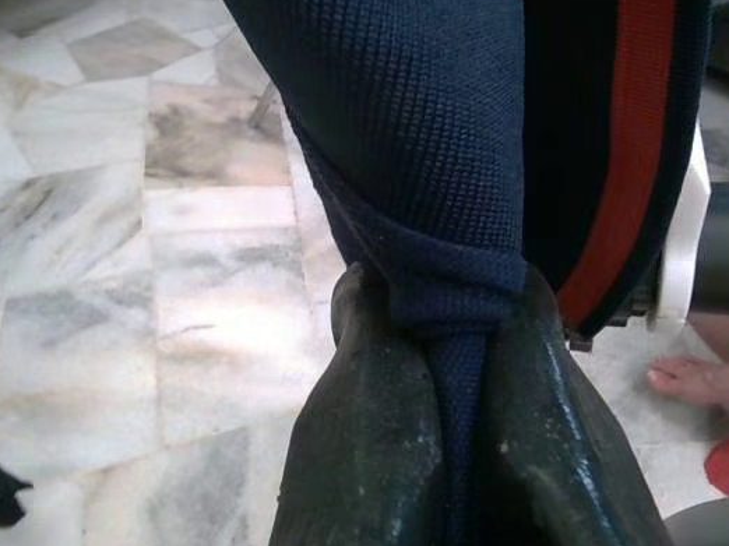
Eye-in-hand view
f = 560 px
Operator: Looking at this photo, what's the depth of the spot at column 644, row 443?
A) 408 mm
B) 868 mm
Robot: B
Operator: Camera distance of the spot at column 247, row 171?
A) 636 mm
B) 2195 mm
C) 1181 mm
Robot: C
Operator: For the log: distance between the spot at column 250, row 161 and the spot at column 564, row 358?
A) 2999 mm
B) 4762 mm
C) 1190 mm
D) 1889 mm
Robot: C
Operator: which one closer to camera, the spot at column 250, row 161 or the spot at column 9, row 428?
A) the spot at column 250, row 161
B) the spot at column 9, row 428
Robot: B
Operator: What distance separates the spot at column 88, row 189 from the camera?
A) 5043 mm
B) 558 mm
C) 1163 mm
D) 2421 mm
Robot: C
